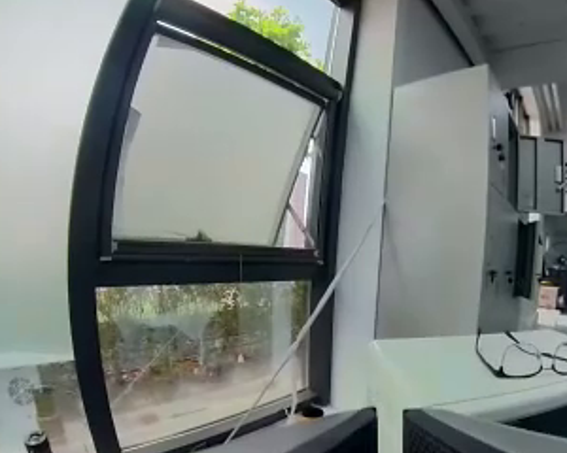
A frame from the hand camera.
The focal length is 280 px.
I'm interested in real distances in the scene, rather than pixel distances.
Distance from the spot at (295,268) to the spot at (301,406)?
About 66.7 cm apart.

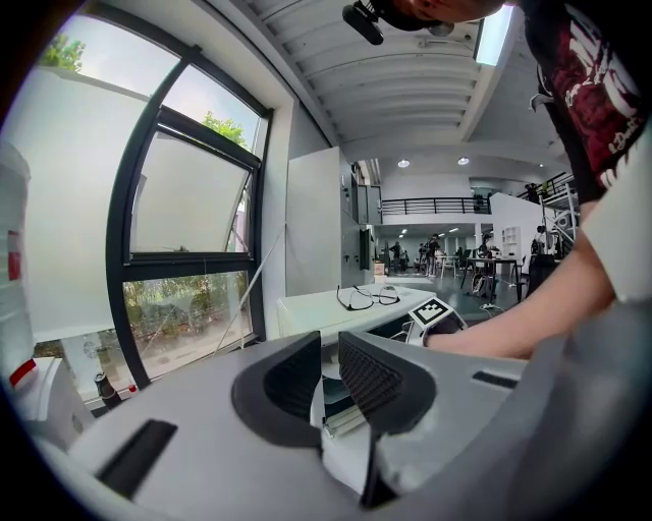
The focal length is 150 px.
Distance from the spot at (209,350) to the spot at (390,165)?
About 741.1 cm apart.

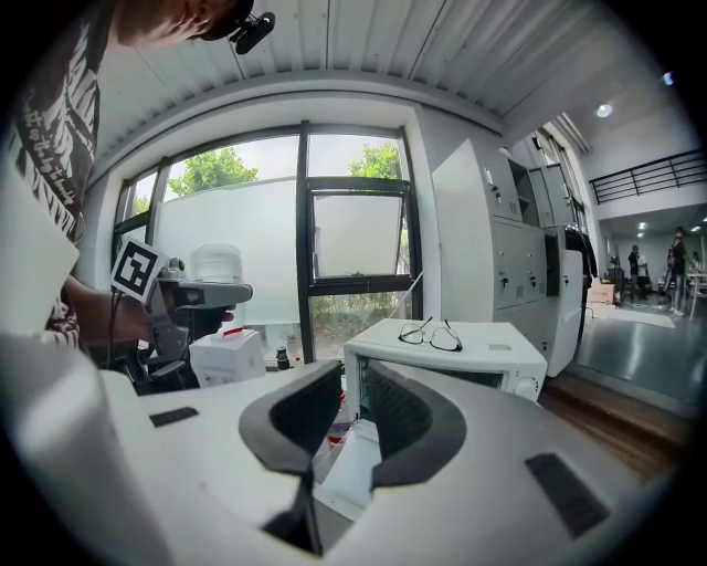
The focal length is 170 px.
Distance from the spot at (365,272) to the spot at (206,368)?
About 135.1 cm apart.

